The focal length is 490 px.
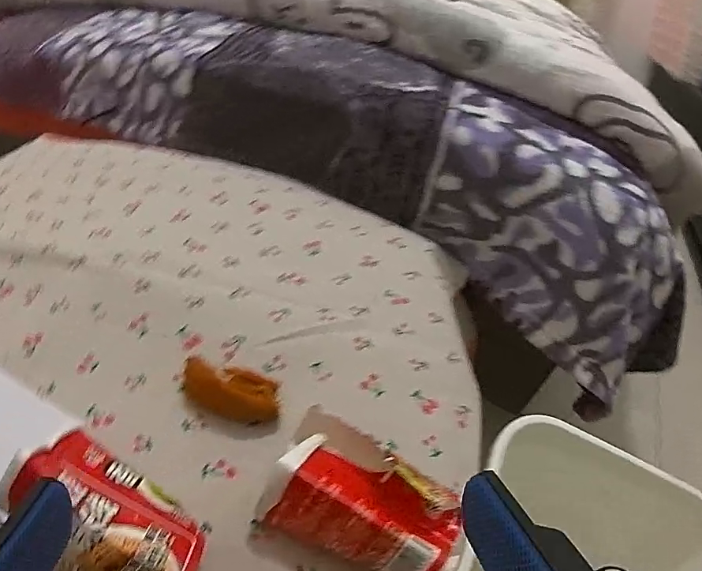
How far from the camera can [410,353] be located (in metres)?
0.323

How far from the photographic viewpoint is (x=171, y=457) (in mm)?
237

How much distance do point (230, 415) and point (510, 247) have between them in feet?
0.990

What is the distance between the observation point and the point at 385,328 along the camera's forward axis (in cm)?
33.3

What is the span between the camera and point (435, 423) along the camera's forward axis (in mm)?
287

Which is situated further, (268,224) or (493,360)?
(493,360)

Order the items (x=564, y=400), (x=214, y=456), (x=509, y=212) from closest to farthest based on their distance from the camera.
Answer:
(x=214, y=456) → (x=509, y=212) → (x=564, y=400)

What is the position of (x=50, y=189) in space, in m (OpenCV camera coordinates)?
(-0.276, -0.100, 0.389)

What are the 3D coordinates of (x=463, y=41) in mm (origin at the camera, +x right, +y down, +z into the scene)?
(138, -281, 503)

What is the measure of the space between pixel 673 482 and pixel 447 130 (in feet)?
1.141

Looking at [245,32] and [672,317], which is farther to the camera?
[245,32]

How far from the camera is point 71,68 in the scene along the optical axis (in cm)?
51.9

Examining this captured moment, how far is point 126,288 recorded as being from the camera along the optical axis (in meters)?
0.310

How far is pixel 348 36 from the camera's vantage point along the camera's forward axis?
0.545 metres

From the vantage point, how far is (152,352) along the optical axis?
28.4 centimetres

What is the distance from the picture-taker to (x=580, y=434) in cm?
30.1

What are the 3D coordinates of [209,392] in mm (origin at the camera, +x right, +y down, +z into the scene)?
(-79, 60, 259)

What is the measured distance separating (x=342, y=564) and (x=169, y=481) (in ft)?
0.330

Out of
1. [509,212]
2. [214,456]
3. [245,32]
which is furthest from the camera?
[245,32]

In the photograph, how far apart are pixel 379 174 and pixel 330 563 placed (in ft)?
1.131

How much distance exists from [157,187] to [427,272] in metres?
0.245

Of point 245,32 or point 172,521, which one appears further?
point 245,32

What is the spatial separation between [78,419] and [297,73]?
379 millimetres
